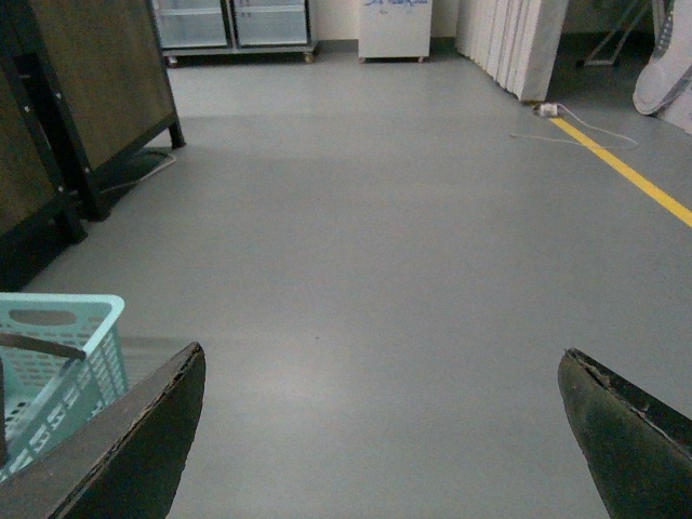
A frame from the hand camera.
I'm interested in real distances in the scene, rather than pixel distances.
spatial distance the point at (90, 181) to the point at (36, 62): 12.5 inches
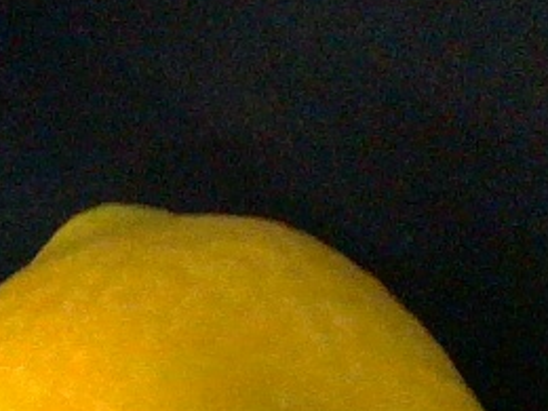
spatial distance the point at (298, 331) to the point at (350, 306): 0.3 inches
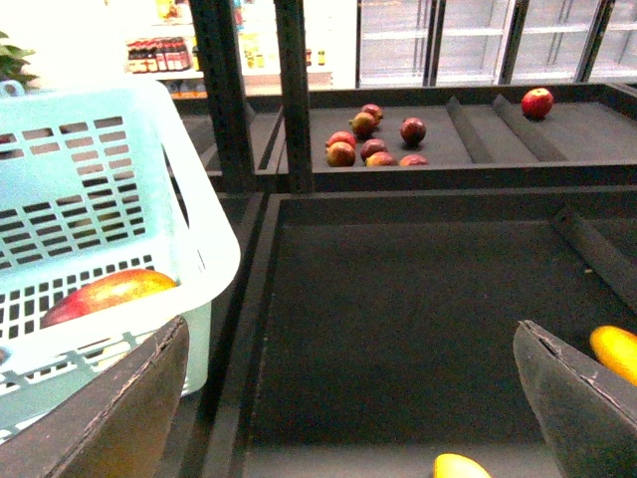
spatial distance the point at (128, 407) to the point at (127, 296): 11.5 inches
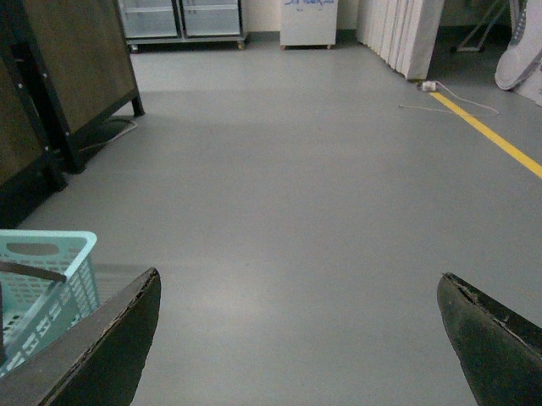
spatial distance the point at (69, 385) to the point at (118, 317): 0.7 inches
